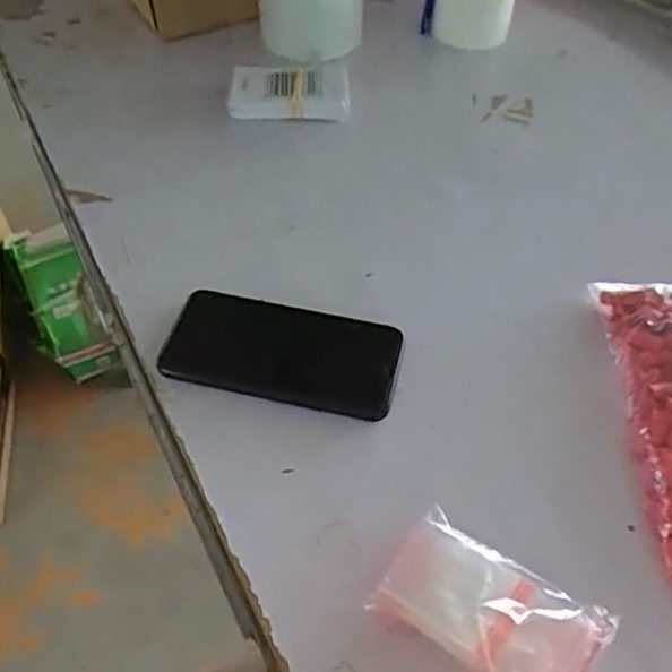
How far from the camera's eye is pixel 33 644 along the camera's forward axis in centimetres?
112.0

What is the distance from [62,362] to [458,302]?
996 mm

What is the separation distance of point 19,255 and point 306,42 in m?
0.907

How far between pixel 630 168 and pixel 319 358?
1.315ft

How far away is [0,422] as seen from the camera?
129.7 cm

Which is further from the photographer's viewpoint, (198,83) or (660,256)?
(198,83)

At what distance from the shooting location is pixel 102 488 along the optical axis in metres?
1.251

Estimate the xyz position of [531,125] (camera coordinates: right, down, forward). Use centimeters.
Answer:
(19.4, -21.0, 71.7)

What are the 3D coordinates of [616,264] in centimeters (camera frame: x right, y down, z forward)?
(25.5, -6.6, 65.6)

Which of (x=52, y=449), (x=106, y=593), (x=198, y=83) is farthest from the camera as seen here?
(x=52, y=449)

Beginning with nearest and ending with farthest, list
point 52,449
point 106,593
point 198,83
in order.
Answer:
point 198,83 < point 106,593 < point 52,449

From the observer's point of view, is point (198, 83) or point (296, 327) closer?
point (296, 327)

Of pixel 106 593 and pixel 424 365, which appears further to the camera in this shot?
pixel 106 593

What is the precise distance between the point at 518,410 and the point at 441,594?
294mm

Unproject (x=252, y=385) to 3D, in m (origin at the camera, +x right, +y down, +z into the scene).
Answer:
(-0.055, 0.033, 0.480)

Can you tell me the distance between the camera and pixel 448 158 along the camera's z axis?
26.29 inches

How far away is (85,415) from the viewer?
1374 millimetres

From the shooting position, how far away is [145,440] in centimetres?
129.0

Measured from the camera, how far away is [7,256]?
4.644 ft

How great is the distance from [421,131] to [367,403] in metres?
0.314

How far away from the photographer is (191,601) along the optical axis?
1120 millimetres

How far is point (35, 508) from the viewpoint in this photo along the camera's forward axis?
1246 mm

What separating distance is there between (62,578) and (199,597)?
0.792ft
